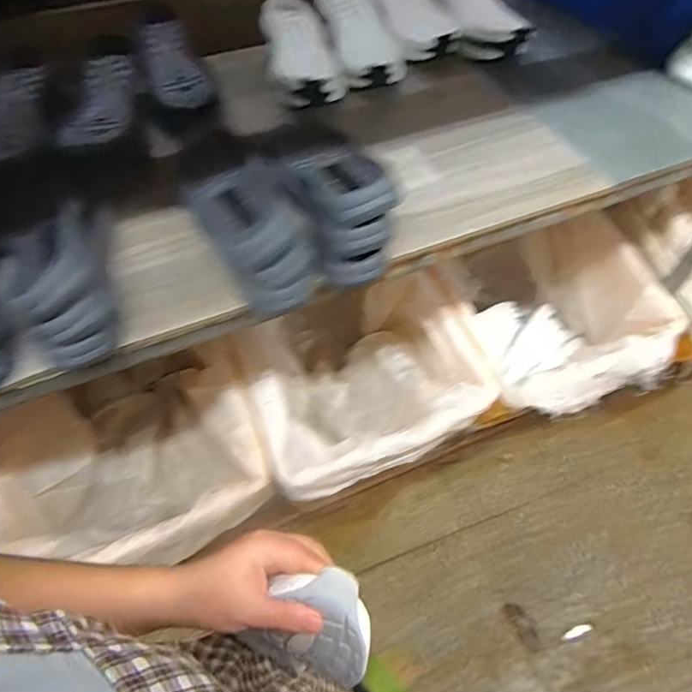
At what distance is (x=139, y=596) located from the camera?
1.205 feet

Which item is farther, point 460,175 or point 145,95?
point 145,95

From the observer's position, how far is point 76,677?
0.723ft

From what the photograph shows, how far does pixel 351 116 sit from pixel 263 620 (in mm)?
715

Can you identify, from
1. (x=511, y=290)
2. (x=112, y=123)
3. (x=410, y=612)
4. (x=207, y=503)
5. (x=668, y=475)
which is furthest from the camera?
(x=511, y=290)

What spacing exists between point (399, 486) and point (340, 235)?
1029 mm

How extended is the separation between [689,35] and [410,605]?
4.355ft

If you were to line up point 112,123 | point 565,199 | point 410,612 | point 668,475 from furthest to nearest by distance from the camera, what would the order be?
point 668,475
point 410,612
point 112,123
point 565,199

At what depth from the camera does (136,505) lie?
1.17 metres

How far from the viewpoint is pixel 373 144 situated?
30.14 inches

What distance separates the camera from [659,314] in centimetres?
113.2

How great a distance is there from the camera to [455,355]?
1.06 metres

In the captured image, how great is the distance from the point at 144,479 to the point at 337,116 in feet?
3.03

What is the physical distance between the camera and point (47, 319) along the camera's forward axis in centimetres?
49.3

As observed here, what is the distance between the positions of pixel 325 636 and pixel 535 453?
1234 mm

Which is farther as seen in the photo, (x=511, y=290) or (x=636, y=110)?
(x=511, y=290)

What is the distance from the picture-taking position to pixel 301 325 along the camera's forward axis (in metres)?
1.47

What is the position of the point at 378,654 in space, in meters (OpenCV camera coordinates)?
(0.076, 0.723, 1.180)

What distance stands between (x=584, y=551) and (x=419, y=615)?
47.0 cm

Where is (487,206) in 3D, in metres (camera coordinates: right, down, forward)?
(0.197, -0.194, 0.691)

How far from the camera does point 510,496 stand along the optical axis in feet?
4.62

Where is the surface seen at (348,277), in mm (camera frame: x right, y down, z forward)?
(4, -79, 578)

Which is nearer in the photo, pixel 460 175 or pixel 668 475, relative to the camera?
pixel 460 175
